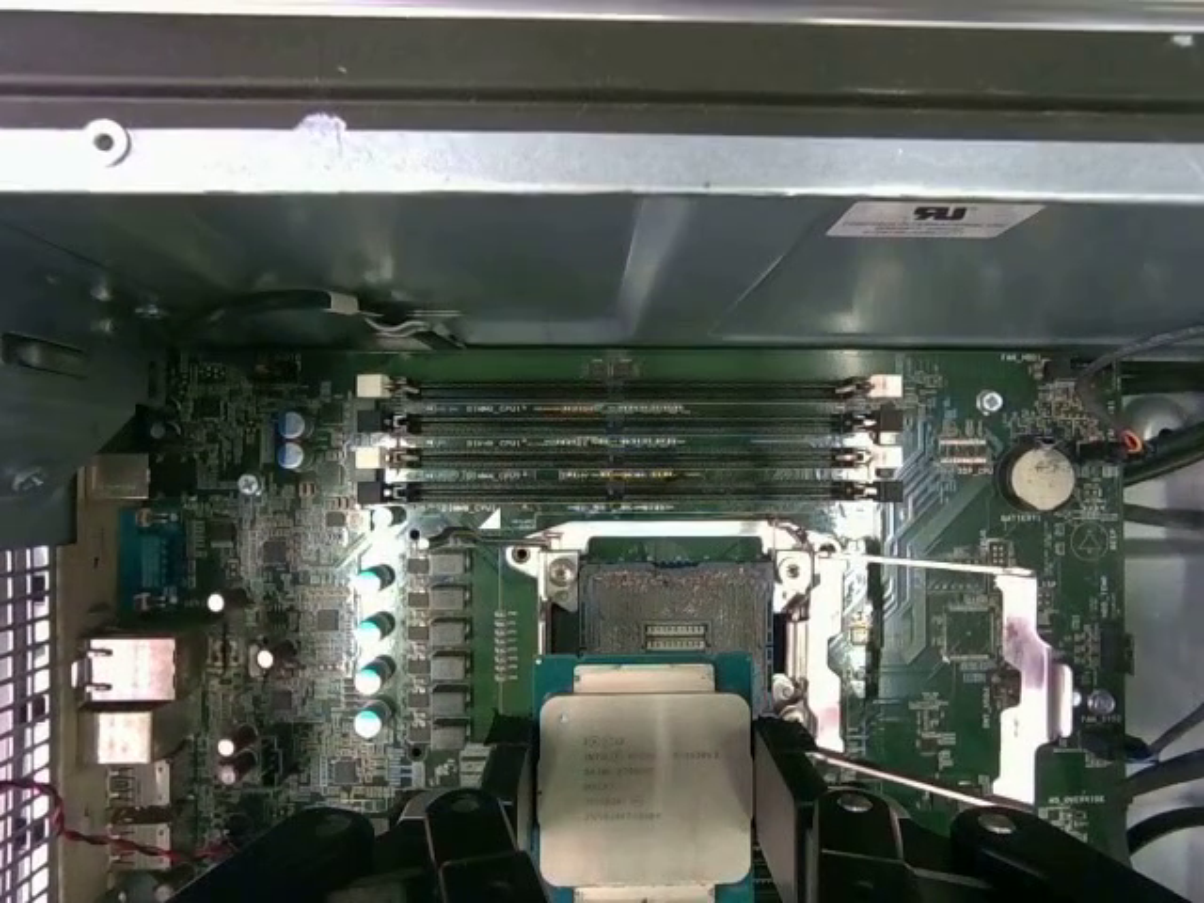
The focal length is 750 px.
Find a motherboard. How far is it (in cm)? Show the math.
Location: (369, 535)
Endpoints: (116, 600), (1121, 596)
Span in pixels = √((1121 − 116)² + (600 − 596)²) = 1005 px
True span ≈ 30.7 cm
Distance = focal length × true span / span in pixels = 750 × 30.7 / 1005 = 22.9 cm
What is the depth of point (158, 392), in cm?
18.9
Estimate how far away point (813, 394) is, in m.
0.229
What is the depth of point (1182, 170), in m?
0.083
